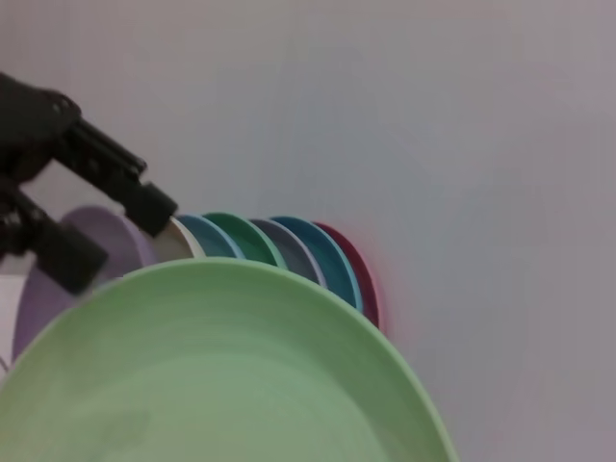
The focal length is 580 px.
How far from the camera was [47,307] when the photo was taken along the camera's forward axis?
429 millimetres

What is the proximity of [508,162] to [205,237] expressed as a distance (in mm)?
220

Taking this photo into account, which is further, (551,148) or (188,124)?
(188,124)

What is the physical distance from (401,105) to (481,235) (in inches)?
4.90

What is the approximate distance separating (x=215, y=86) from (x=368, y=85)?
22.7 cm

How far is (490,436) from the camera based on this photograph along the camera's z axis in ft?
1.351

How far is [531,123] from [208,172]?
37.7 centimetres

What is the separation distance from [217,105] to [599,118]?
0.409 meters

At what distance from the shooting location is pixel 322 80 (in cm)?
53.1

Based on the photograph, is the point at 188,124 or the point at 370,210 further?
the point at 188,124

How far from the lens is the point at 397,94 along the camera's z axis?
467mm

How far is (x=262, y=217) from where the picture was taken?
59.3cm

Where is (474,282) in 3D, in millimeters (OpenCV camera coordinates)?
(115, 36, 419)

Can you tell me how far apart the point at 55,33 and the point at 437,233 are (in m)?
0.775

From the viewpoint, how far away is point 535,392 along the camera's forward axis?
389mm

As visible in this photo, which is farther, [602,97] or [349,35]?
[349,35]

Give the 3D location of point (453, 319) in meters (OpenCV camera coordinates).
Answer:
(0.103, 0.064, 0.432)

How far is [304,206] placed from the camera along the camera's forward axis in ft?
1.793

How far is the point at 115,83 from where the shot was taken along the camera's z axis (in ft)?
2.630

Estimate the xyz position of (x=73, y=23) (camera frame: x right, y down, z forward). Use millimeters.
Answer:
(-364, -316, 889)

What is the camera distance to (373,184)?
48.7 cm
